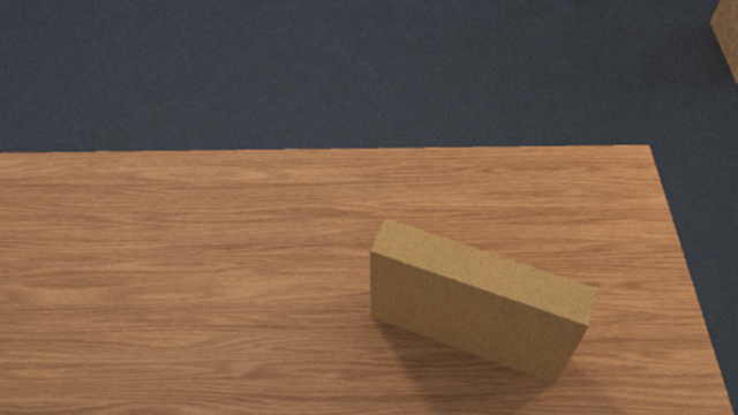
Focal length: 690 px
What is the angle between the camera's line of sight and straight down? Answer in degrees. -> 35 degrees
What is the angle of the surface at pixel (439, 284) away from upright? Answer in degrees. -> 0 degrees
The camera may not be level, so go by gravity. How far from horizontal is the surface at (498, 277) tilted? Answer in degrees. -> 0 degrees
